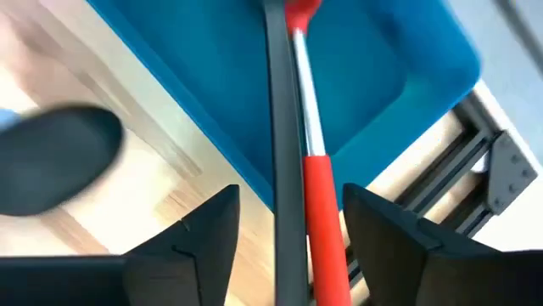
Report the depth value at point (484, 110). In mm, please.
The camera is 257 mm from point (484, 110).
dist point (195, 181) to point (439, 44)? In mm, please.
Close to 228 mm.
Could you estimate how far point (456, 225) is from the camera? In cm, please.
Its depth is about 26.3 cm.
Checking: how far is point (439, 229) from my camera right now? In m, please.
Somewhere near 0.069 m.
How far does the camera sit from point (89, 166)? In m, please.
It's about 0.209 m away.
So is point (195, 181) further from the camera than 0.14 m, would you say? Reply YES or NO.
YES.
